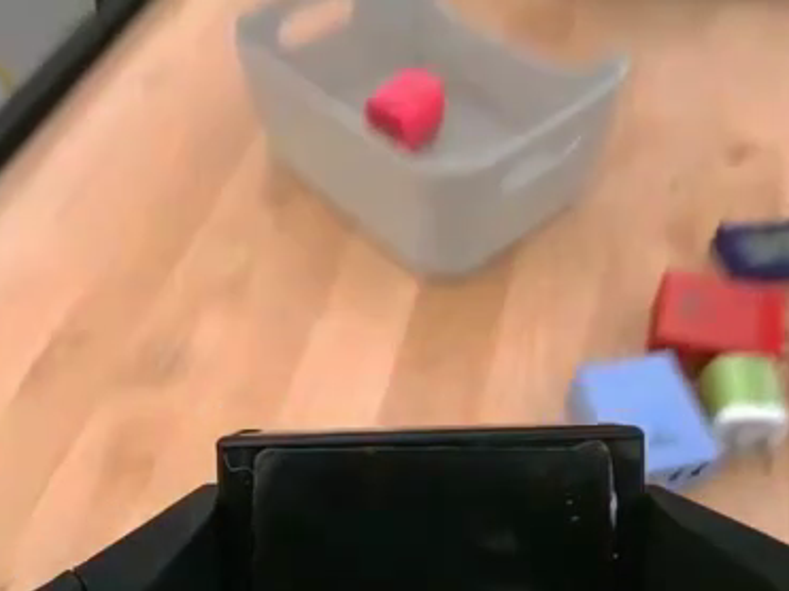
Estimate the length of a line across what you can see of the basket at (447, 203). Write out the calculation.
Actual size ≈ 20.4 cm
Edge pixels: (247, 80), (582, 184)
Apparent size = √((582 - 247)² + (184 - 80)²) = 351 px
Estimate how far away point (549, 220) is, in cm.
41.4
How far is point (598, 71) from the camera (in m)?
0.368
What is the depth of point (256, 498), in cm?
9.4
